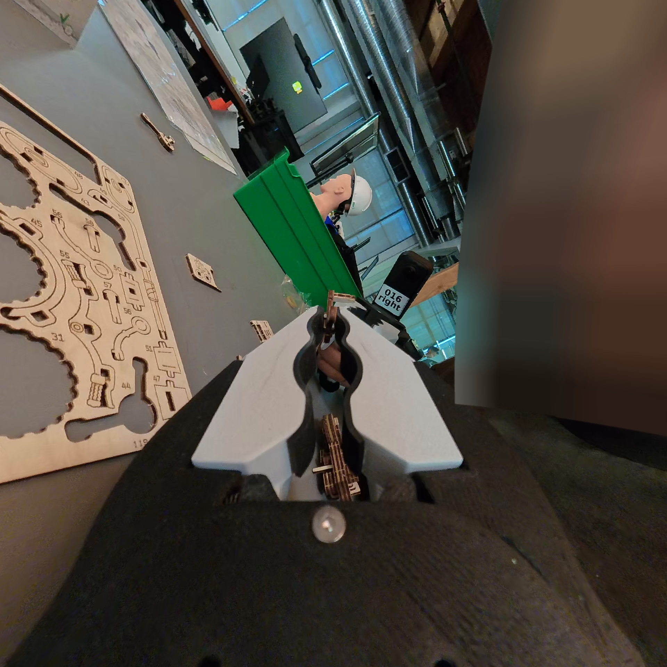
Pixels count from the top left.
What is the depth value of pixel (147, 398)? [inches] 4.6
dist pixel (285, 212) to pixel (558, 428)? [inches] 16.7
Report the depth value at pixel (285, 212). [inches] 17.1
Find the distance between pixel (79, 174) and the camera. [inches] 5.5
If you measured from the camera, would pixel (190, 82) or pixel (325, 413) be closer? pixel (325, 413)
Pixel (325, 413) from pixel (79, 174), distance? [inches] 11.2
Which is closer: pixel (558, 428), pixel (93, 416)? pixel (93, 416)
